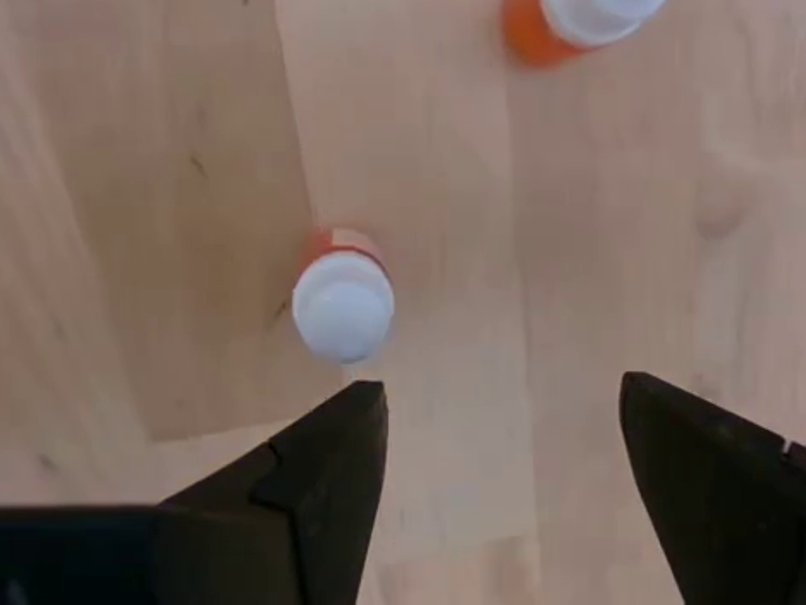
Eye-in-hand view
If someone said the tiny white-capped bottle at (341, 305) is to the right of the tiny orange bottle at (562, 19) in this photo, would they be right? Answer: no
Once the photo is flipped top to bottom, which side of the frame holds the tiny orange bottle at (562, 19), right or left? Answer: right
